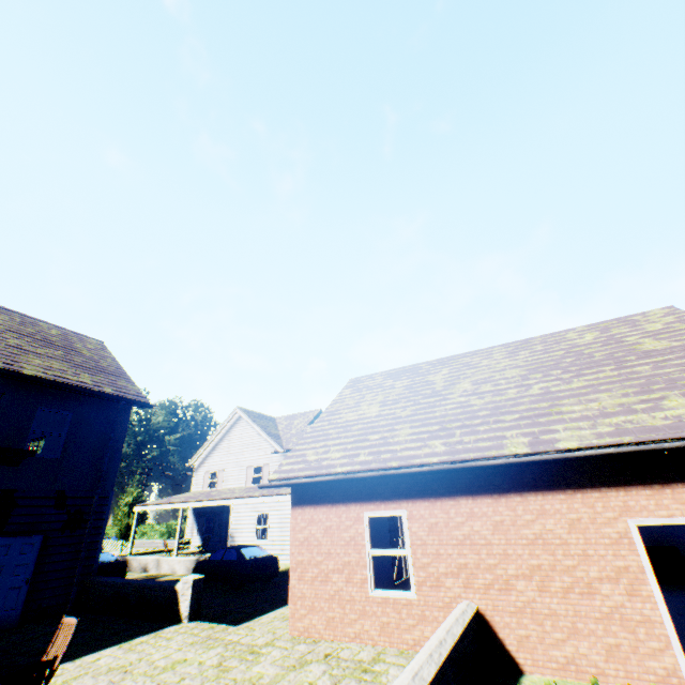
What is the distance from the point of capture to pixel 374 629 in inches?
275

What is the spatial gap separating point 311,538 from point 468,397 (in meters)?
5.53

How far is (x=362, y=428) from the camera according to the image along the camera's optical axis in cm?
1016

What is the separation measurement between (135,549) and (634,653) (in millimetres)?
60638

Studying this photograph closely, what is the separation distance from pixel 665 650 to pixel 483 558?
260cm

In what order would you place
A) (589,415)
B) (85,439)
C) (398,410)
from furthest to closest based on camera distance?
(85,439), (398,410), (589,415)

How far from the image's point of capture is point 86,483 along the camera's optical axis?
39.8ft

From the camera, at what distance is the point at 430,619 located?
21.7ft

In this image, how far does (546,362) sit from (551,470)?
4.47 m

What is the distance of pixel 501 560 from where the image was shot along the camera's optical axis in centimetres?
641

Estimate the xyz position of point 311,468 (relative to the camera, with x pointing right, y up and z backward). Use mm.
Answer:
(-797, -3285, -8945)

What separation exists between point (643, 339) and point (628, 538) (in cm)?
598

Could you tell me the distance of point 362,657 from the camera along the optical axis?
20.8ft

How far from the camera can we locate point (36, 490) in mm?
10914

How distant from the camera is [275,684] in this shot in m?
5.54

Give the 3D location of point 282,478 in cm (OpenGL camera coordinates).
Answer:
(-160, -361, -906)

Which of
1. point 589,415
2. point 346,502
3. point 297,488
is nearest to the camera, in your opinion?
point 589,415

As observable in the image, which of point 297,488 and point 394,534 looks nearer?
point 297,488

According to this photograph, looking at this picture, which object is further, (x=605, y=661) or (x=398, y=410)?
(x=398, y=410)

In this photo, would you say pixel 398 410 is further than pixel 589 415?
Yes

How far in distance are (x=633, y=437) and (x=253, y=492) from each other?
21827mm

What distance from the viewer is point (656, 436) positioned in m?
5.84

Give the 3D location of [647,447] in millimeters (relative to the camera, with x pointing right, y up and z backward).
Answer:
(5046, -1747, -5676)
